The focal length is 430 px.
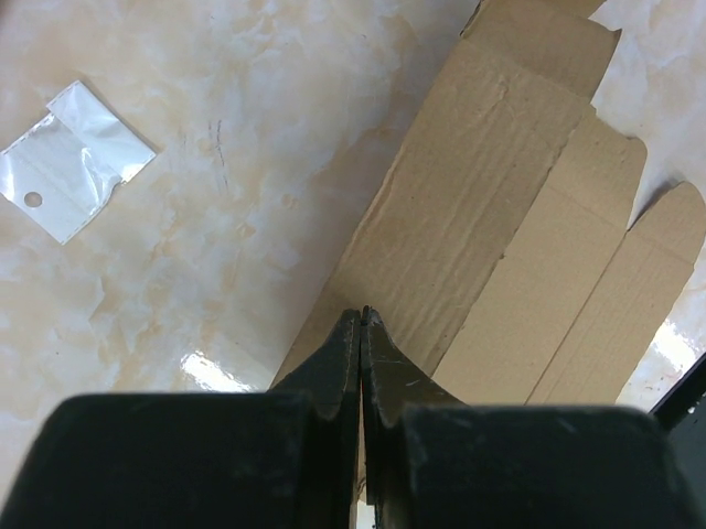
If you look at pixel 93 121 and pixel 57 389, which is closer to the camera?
pixel 93 121

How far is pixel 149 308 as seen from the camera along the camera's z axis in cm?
23.9

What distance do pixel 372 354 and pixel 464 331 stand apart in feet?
0.550

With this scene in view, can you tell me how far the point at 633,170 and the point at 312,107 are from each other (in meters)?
0.189

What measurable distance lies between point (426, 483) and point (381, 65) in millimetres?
234

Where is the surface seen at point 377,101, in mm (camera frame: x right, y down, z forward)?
(10, -88, 233)

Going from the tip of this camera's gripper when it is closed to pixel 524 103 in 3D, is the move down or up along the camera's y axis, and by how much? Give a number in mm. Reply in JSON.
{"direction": "up", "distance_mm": 74}

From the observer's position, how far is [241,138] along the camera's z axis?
0.229m

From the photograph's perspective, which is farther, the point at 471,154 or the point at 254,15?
the point at 254,15

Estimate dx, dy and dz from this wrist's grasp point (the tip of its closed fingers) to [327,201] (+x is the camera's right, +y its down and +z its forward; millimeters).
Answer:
(-18, -55, 89)

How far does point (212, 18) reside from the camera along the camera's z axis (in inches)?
8.59

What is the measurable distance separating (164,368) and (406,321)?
0.531ft

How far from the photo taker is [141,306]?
9.37 inches

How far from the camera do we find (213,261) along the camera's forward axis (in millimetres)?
238

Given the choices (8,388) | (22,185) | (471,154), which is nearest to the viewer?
(471,154)

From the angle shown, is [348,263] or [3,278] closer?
[348,263]

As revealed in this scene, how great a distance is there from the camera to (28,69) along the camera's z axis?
21.4 centimetres

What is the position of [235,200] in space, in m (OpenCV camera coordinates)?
(-0.067, -0.035, 0.234)

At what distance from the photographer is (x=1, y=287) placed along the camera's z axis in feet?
0.752

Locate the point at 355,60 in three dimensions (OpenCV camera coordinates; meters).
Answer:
(-0.002, -0.109, 0.228)

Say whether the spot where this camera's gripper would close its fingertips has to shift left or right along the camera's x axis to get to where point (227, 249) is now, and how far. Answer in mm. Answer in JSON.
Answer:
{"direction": "left", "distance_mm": 73}

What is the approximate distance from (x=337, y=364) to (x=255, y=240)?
15.7 cm

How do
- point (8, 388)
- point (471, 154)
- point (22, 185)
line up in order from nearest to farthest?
point (471, 154) → point (22, 185) → point (8, 388)

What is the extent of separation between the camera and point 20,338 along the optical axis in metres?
0.234

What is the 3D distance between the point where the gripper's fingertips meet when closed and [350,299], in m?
0.010

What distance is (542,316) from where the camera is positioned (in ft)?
0.853

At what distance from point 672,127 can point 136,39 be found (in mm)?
302
